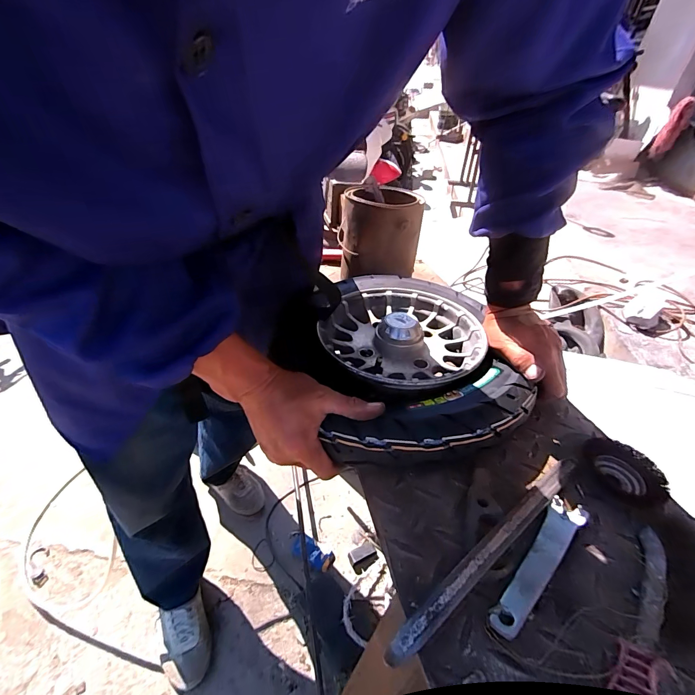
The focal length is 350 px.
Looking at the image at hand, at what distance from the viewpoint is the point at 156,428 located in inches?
20.72

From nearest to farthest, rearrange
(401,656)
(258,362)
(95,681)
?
1. (401,656)
2. (258,362)
3. (95,681)

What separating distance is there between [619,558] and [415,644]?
20.7 centimetres

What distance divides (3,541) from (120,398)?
0.881 m

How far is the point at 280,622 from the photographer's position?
32.41 inches

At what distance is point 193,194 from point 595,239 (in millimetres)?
1956

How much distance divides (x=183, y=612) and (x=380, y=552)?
0.481 m

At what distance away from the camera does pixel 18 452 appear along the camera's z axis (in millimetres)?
1089

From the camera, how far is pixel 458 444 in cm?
33.6

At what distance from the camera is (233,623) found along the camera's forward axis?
811mm

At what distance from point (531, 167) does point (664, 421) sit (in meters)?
1.001

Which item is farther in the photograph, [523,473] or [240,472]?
[240,472]

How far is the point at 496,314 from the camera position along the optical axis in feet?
1.461

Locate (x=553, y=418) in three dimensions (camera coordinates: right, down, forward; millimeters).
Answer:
(265, 91, 449)

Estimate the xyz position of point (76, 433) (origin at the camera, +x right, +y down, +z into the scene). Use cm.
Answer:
(-38.2, 12.1, 49.3)

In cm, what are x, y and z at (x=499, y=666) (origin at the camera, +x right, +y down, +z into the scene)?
(10.7, 22.5, 24.7)

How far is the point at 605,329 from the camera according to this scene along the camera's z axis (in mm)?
1152

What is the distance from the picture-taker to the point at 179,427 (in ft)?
1.805

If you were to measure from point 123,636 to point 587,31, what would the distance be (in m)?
1.232

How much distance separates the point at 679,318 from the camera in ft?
3.682

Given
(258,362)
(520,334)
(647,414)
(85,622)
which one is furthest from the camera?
(647,414)

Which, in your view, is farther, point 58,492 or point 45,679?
point 58,492

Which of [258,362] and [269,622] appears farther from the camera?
[269,622]
